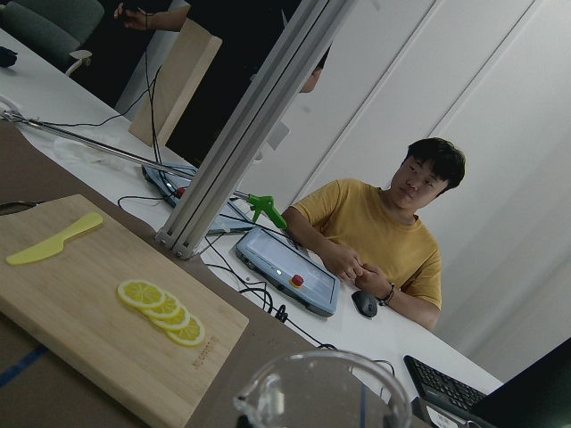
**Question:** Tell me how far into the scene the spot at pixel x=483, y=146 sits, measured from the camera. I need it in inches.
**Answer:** 92.9 in.

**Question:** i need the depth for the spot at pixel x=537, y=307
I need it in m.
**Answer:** 2.146 m.

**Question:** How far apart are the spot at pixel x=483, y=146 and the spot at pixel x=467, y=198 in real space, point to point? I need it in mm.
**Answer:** 310 mm.

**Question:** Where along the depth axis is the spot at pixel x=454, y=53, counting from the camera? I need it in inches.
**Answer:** 89.0 in.

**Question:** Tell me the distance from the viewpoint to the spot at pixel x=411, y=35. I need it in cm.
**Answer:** 226.8 cm.

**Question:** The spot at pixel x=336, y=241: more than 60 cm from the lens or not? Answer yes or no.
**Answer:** Yes.

